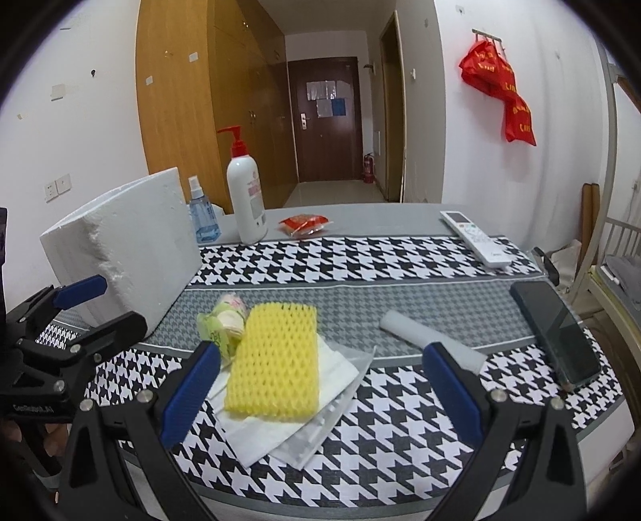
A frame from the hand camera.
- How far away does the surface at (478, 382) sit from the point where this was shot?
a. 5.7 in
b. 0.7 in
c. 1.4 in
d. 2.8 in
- d. 2.8 in
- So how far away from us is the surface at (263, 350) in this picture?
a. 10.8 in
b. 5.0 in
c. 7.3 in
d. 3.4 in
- c. 7.3 in
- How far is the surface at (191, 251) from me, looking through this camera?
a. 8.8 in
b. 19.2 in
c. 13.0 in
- c. 13.0 in
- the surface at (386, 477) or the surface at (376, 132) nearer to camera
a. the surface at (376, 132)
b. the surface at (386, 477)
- b. the surface at (386, 477)
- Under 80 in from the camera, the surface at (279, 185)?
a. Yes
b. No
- b. No
